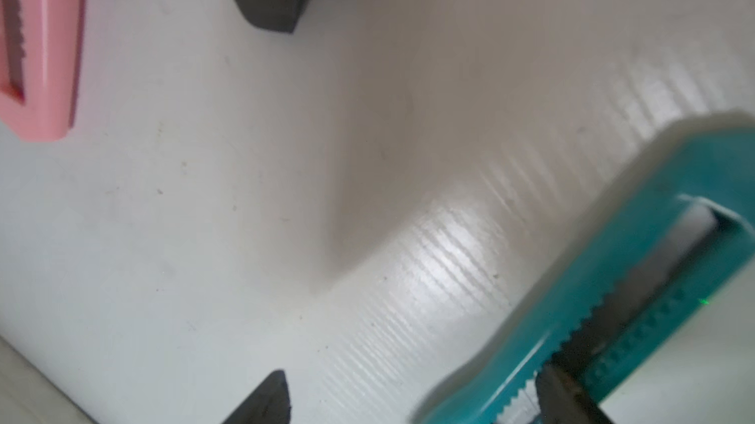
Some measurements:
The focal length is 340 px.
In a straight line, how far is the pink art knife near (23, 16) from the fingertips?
I'd put it at 14.6 cm.
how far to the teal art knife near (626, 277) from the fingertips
About 6.5 cm from the teal art knife near (626, 277).
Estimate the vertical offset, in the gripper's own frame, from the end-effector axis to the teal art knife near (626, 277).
For the arm to point straight at the teal art knife near (626, 277), its up/down shift in the tool frame is 3.2 cm up.
